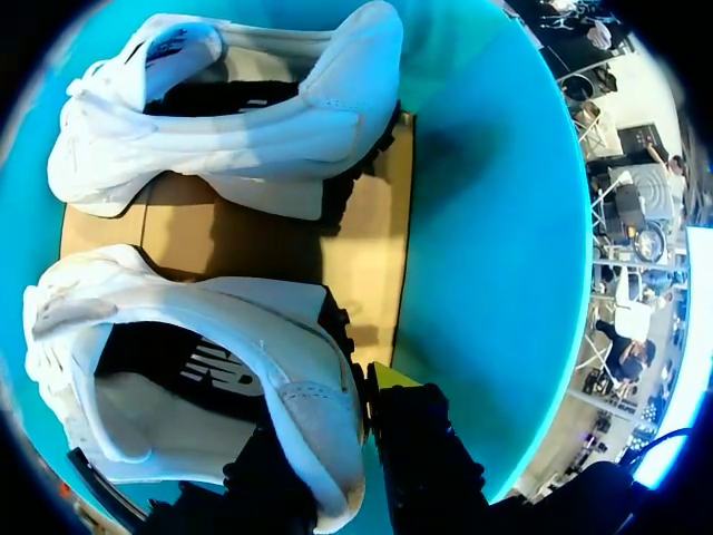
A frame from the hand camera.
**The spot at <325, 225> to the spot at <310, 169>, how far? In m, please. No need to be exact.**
Somewhere around 0.06m.

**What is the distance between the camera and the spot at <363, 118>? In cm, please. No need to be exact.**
It's roughly 7cm from the lens.

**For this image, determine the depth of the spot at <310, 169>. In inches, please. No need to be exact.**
The spot at <310, 169> sits about 4in away.

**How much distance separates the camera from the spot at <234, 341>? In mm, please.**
Roughly 74mm from the viewpoint.

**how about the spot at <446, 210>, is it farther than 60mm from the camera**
yes

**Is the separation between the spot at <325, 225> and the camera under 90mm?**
no

